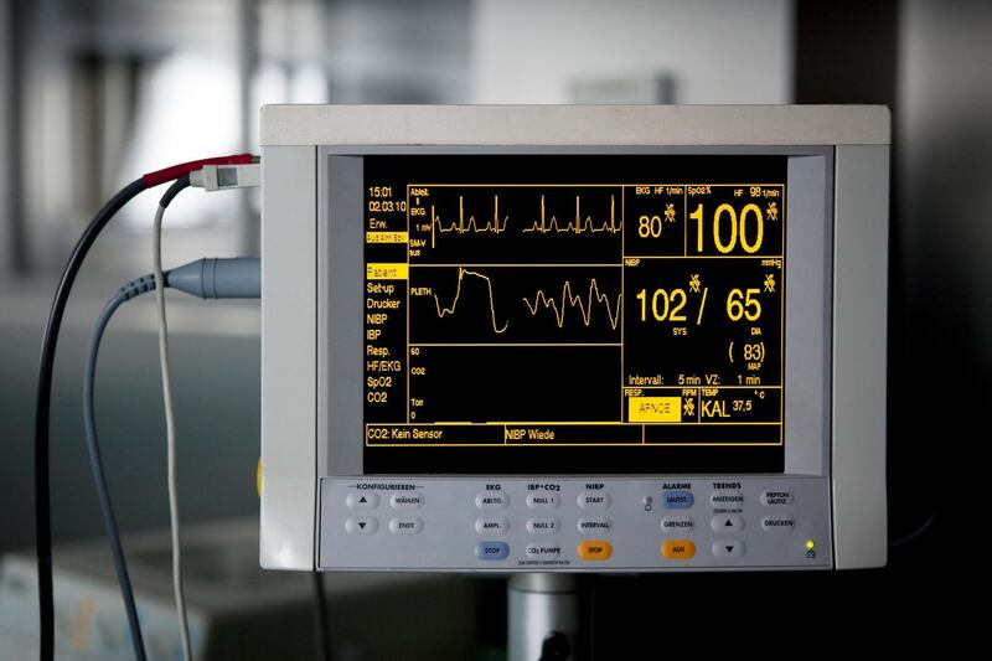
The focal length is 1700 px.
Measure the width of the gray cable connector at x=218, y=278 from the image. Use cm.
1.9 cm.
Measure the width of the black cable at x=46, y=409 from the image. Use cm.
0.5 cm.
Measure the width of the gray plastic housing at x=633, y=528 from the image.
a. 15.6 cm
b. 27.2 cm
b.
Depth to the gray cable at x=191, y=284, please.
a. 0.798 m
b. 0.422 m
a.
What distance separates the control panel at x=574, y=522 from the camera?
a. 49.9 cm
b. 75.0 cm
b.
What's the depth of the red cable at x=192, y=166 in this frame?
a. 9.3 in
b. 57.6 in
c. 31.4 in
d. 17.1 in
c.
